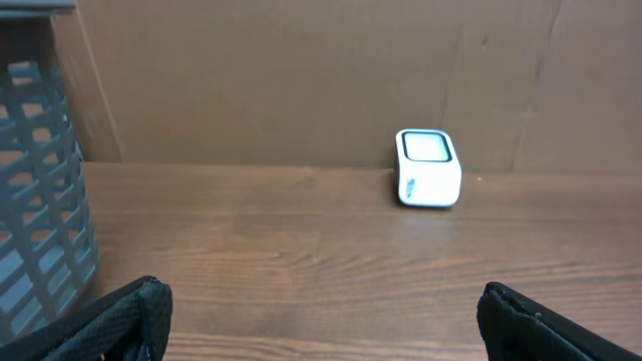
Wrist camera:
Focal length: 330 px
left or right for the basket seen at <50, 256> Left
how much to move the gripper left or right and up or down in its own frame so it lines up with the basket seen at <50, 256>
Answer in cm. 22.2 centimetres to the left; 9.9 centimetres down
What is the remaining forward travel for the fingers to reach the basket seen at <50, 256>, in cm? 13.9 centimetres
